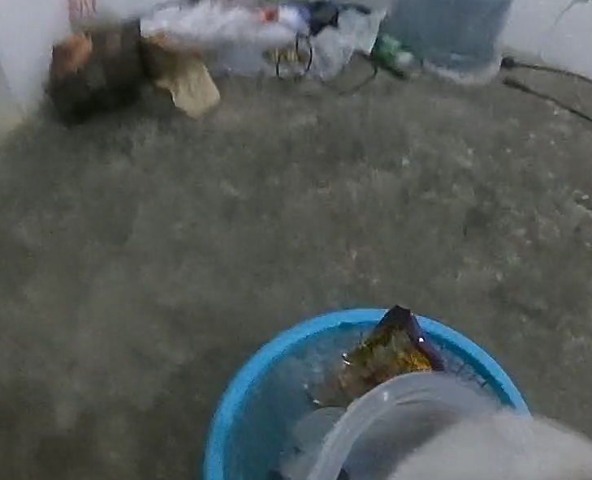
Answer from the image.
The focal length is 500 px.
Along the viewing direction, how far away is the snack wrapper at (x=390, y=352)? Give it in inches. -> I'd estimate 14.7 inches.
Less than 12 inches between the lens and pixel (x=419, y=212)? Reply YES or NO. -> NO
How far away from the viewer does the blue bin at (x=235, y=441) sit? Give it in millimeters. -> 342 millimeters from the camera.
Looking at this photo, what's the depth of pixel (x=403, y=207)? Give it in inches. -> Roughly 30.2 inches from the viewpoint.
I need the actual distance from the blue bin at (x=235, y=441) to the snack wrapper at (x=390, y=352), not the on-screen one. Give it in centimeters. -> Roughly 13.5 centimeters.
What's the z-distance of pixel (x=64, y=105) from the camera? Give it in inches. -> 34.0 inches, roughly.
